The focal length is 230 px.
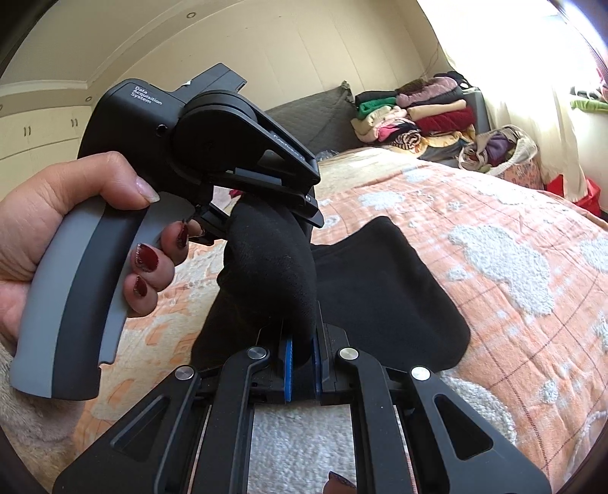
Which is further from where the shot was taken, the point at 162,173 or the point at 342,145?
the point at 342,145

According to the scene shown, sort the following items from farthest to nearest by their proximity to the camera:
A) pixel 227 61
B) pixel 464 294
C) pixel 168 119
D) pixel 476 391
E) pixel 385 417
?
pixel 227 61 → pixel 464 294 → pixel 476 391 → pixel 168 119 → pixel 385 417

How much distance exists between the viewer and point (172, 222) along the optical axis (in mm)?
99

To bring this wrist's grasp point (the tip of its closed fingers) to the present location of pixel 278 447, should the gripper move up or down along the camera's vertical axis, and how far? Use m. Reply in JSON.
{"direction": "down", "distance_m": 0.111}

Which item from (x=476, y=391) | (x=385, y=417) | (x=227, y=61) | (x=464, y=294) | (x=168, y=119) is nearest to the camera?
(x=385, y=417)

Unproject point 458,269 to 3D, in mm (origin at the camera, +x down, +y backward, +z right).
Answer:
(22, -216, 172)

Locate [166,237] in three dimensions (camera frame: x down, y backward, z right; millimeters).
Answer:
(-5, -93, -62)

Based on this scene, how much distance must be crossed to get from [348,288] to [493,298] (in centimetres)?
15.2

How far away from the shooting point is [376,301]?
21.2 centimetres

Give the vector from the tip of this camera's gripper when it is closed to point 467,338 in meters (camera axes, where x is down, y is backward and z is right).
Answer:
(0.035, -0.013, 0.131)

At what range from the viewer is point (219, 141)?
3.54 inches

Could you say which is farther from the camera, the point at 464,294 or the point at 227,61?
the point at 227,61

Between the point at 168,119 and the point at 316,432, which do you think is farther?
the point at 316,432

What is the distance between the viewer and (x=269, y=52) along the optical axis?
66.87 inches

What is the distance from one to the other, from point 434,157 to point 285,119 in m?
1.30

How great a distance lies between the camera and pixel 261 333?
0.301 ft

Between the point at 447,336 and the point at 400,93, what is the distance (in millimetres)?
1842

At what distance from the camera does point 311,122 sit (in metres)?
1.83

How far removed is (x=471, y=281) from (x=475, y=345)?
0.08 metres

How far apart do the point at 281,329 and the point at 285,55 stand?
2.55m

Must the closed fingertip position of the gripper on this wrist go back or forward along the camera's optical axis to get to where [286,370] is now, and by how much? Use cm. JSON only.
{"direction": "back", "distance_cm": 5.7}

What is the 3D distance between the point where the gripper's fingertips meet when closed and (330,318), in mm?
82

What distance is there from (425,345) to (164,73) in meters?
3.00

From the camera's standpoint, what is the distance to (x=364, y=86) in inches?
73.42

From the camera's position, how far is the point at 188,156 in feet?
0.30

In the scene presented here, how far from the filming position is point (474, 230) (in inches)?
10.48

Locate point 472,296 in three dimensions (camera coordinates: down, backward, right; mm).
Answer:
(45, -175, 162)
